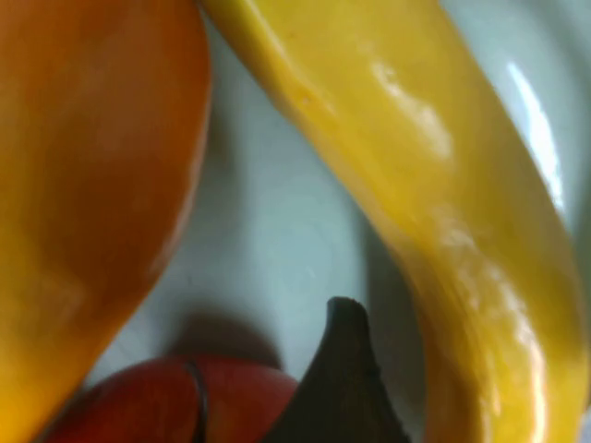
Input: What is the Euclidean distance between the surface at (x=548, y=55) and the surface at (x=264, y=289)? No need to be exact.
Output: 9 cm.
Input: Next: the surface at (x=548, y=55) or the surface at (x=588, y=271), which is closer to the camera?
Output: The surface at (x=548, y=55).
Input: From where this photo was taken, how far away is the surface at (x=572, y=100)? No need to be exact.
Output: 13 cm.
Input: What is the depth value of the surface at (x=560, y=165)? No need to be exact.
Output: 14 cm.
Input: Give me the range from the camera to the surface at (x=186, y=283). No need to be exact.
Output: 15 cm.
